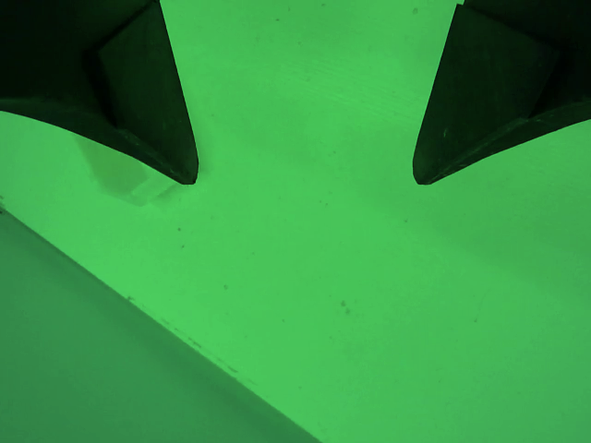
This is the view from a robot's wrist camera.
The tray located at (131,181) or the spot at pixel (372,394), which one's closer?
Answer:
the spot at pixel (372,394)
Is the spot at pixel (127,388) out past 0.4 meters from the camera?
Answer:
yes
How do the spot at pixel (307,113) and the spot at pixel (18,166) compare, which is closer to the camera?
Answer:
the spot at pixel (307,113)
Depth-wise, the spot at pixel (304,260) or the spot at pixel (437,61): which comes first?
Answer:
the spot at pixel (437,61)
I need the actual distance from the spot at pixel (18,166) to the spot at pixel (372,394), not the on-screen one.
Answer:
about 0.74 meters
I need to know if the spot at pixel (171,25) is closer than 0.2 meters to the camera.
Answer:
no
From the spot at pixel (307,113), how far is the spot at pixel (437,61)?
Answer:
about 0.13 meters
